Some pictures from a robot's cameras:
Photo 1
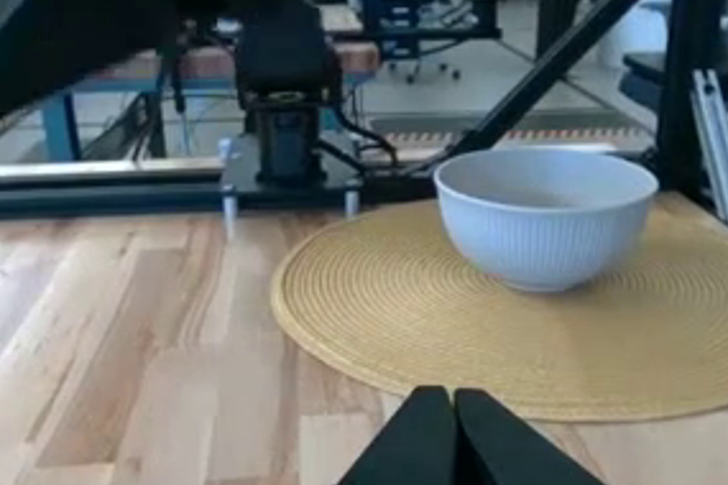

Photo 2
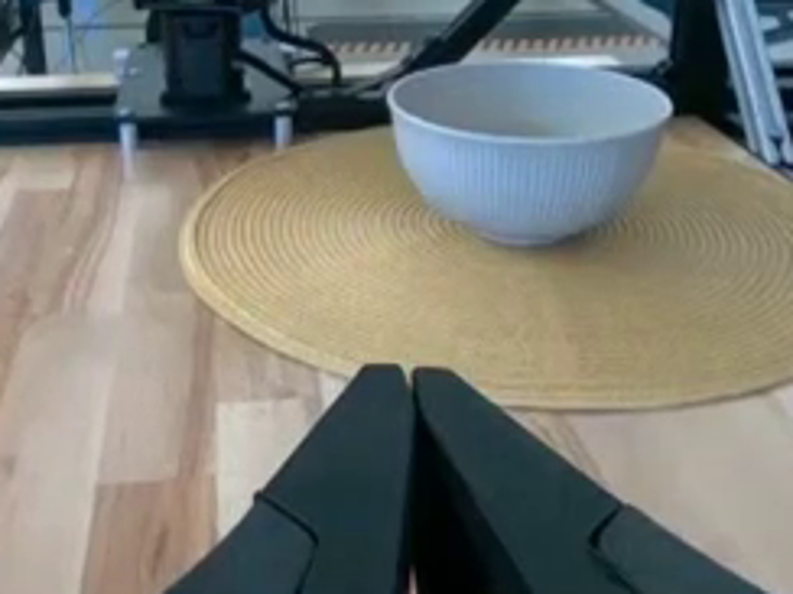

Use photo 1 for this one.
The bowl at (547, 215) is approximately 13.3 cm in width.
